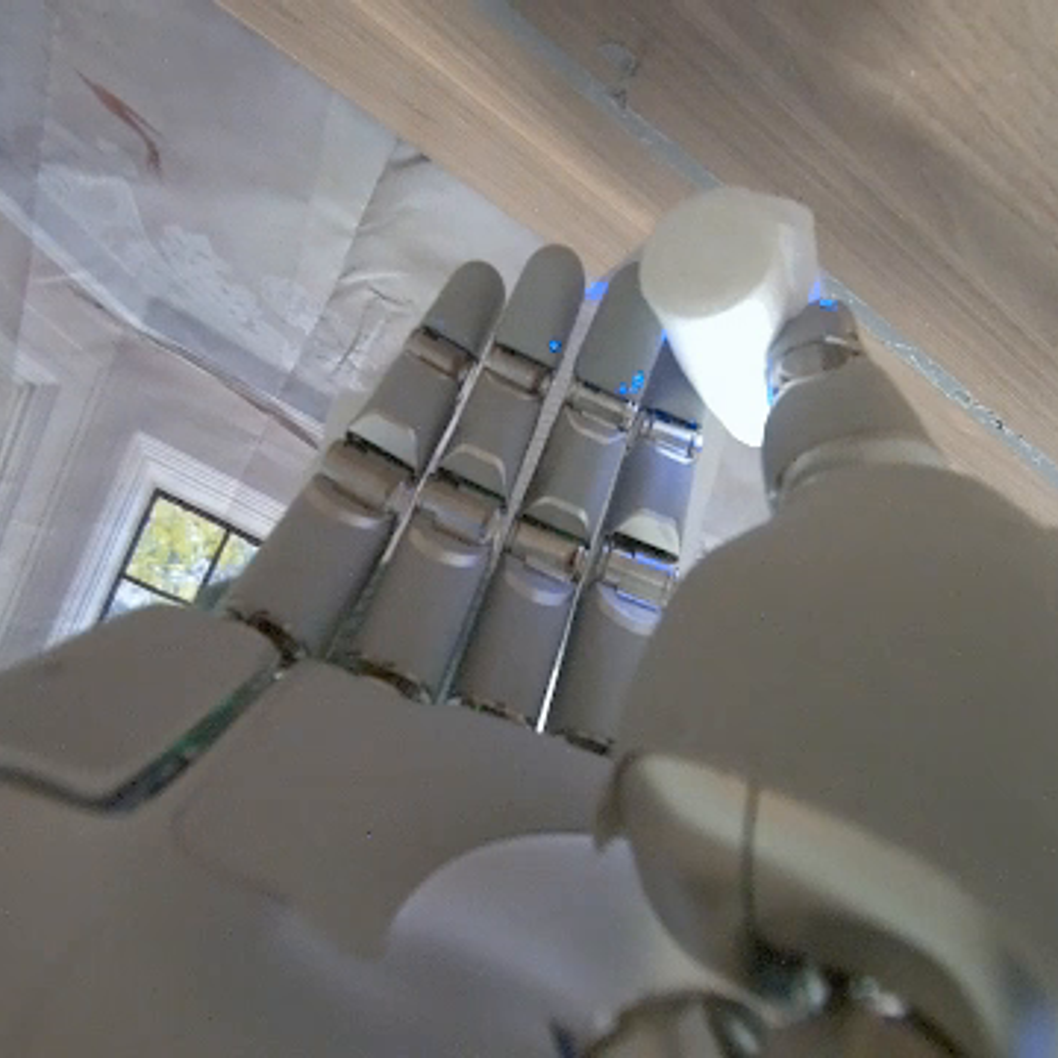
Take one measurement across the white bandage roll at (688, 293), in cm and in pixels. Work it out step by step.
Actual span ≈ 2.4 cm
Edges: (638, 275), (779, 326)
Span in the image = √((779 − 638)² + (326 − 275)²) = 150 px
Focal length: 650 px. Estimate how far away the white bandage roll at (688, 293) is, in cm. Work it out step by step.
Distance from the camera = focal length × actual span ÷ span in the image = 650 × 2.4 ÷ 150 = 10.4 cm
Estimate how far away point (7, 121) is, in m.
0.399
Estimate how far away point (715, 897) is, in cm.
4.7
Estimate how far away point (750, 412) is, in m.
0.124
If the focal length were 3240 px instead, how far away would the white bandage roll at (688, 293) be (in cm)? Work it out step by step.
Distance from the camera = focal length × actual span ÷ span in the image = 3240 × 2.4 ÷ 150 = 51.8 cm
